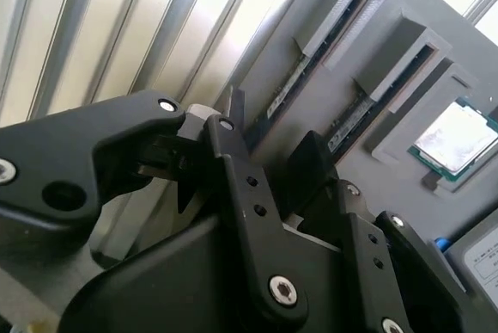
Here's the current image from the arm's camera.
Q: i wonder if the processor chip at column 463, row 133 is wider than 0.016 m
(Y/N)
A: Y
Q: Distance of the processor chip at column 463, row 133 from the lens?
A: 17.3 cm
